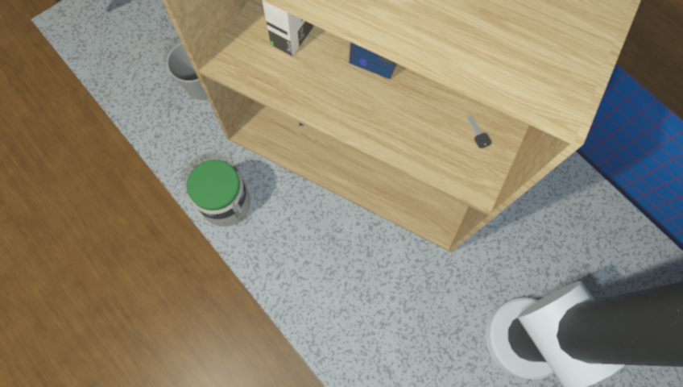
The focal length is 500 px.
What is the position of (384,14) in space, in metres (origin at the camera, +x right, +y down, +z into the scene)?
(0.040, -0.164, 0.456)

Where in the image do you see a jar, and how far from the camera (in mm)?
(218, 193), 779 mm

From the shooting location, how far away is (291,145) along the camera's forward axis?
91.6 cm

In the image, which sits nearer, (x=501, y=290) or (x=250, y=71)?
(x=250, y=71)

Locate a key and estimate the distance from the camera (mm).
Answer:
[480,135], 673 mm

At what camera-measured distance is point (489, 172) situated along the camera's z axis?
66.0 centimetres

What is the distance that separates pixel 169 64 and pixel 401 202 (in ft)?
1.571

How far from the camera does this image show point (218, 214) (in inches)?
31.17

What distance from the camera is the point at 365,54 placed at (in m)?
0.668

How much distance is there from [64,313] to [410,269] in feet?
4.167

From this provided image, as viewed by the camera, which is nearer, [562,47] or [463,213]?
[562,47]

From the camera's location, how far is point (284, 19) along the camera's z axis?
632 mm

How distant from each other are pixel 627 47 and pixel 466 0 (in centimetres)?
184.3

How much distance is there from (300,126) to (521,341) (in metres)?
0.523

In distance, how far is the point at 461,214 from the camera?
88.3 centimetres

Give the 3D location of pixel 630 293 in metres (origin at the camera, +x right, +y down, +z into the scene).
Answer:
(0.295, 0.103, 0.507)

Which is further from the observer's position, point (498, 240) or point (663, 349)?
point (498, 240)

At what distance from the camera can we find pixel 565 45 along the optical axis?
17.74 inches

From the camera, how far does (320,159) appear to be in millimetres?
909
